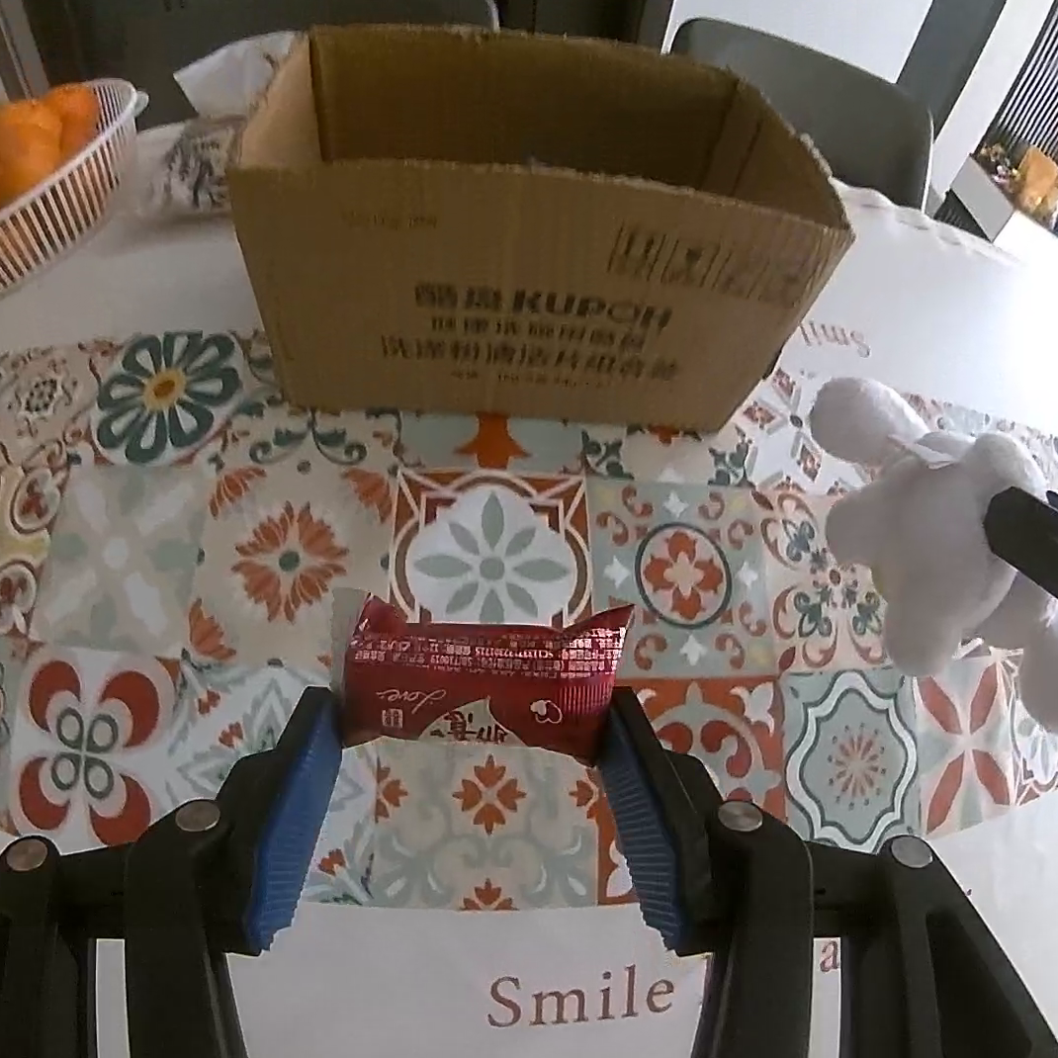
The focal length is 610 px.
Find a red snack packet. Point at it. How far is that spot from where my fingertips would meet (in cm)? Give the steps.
Where the fingertips would meet: at (465, 706), depth ≈ 13.1 cm
Red snack packet: at (503, 685), depth ≈ 10.5 cm
Ahead = object depth − fingertip depth = 10.5 − 13.1 = -2.6 cm
Right of the fingertips ≈ 0.7 cm
Down from the fingertips ≈ -1.1 cm
Total distance = √(ahead² + right² + down²) = √((-2.6)² + 0.7² + (-1.1)²) = 2.9 cm
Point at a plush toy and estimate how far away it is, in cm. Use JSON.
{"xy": [916, 524], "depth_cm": 13.0}
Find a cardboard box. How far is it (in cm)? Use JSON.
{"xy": [476, 220], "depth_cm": 18.5}
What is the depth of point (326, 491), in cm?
28.5
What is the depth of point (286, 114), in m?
0.210
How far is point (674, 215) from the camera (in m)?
0.175
